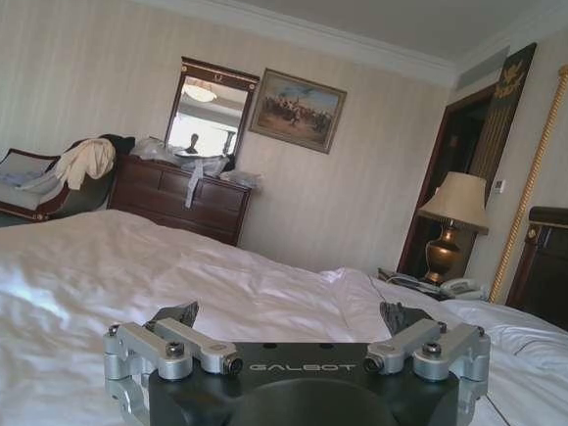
In the comparison between point (273,123) and the white sheet located at (78,278), the closer to the camera is the white sheet located at (78,278).
Taking depth into account, point (225,277) and the white sheet located at (78,278) are 0.48m apart.
The image puts point (369,145) at a depth of 3.78m.
The distance between the lens and point (225,277) is 1.25m.
Of point (38,161) and point (509,152), nearest the camera position is point (509,152).
Measured from the camera, the farther of point (540,29) and point (450,101) is point (450,101).
